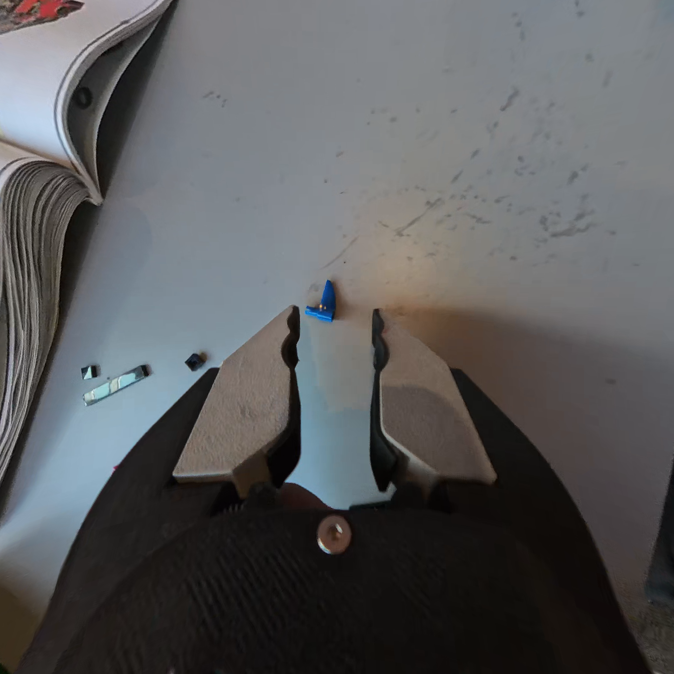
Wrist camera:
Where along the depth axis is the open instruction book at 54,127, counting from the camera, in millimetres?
164 millimetres
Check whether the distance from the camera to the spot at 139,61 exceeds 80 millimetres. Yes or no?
Yes
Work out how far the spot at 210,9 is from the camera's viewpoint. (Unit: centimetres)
18.1 centimetres
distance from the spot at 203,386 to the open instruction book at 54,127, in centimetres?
19.9 centimetres
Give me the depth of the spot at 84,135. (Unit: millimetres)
176 millimetres
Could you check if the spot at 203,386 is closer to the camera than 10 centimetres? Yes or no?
Yes
